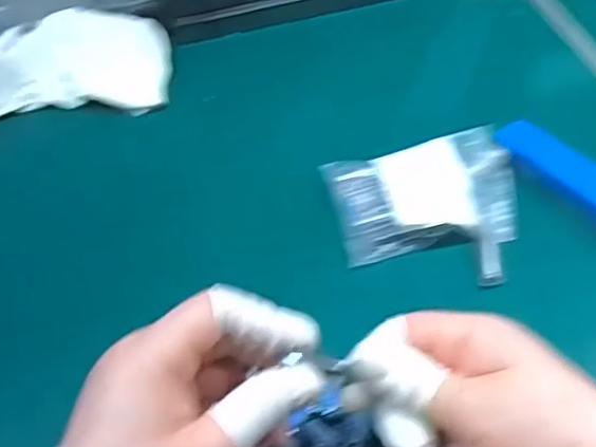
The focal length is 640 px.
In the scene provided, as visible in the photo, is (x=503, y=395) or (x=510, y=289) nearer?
(x=503, y=395)

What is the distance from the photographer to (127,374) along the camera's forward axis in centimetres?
21.7

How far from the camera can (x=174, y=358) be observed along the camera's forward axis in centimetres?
22.5

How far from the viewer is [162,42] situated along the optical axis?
1.707ft

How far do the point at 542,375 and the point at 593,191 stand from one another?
0.187m

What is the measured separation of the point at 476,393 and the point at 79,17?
44.2cm

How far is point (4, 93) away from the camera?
50.3 cm

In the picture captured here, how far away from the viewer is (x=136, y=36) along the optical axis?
51.8 centimetres

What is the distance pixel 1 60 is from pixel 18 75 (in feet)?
0.062

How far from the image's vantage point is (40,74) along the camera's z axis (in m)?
0.508

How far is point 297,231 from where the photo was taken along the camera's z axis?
50.4 cm

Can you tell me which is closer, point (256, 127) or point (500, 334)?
point (500, 334)

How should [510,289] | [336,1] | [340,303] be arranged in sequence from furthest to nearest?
1. [336,1]
2. [340,303]
3. [510,289]

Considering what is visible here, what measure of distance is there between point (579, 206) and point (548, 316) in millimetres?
74

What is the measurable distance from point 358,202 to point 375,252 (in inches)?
1.32

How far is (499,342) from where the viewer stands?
0.244 m

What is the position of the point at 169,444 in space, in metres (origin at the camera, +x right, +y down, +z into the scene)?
(-0.044, 0.075, 0.215)

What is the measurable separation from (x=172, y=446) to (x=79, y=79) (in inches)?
14.55

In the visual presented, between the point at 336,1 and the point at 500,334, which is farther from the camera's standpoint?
the point at 336,1

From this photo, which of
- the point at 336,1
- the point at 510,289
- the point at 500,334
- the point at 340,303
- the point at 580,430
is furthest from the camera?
the point at 336,1

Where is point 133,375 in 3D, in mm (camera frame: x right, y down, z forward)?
(-56, 52, 217)

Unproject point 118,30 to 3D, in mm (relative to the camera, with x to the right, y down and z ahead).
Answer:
(-144, -156, 519)

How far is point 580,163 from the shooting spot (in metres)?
0.396
